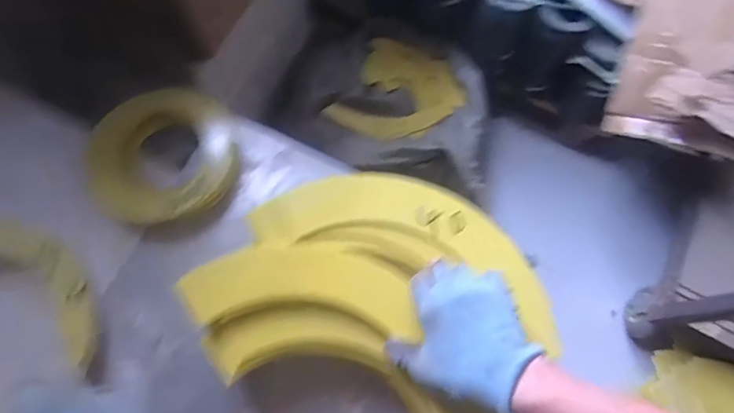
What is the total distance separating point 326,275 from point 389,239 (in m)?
0.075

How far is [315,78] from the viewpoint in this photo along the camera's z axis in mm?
1304

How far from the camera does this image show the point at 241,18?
1.073 metres

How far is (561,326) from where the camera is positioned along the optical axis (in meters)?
1.451

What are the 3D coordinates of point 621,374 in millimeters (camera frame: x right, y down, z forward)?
(701, 463, 1361)

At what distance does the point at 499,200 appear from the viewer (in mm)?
1515

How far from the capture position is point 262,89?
3.853ft

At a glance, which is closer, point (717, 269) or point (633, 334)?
point (717, 269)

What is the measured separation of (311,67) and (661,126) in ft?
2.805

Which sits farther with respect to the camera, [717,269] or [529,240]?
[529,240]

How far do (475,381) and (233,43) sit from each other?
931mm

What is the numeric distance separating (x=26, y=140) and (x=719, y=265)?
4.648ft

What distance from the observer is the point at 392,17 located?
1.447 metres

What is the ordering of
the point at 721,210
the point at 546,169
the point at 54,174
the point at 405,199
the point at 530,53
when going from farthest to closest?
the point at 546,169, the point at 530,53, the point at 721,210, the point at 54,174, the point at 405,199

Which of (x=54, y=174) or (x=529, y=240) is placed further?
(x=529, y=240)

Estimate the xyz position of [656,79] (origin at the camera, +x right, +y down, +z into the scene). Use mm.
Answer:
(608, -267, 1037)

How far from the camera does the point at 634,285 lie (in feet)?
4.351

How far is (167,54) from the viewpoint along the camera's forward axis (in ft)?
2.539

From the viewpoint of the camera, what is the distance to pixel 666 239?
1.250m

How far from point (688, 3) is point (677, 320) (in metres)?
0.695

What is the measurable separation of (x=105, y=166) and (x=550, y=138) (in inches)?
48.08

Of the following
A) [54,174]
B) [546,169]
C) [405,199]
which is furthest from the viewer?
[546,169]

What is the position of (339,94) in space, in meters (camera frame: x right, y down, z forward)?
(-0.070, -0.289, 1.275)
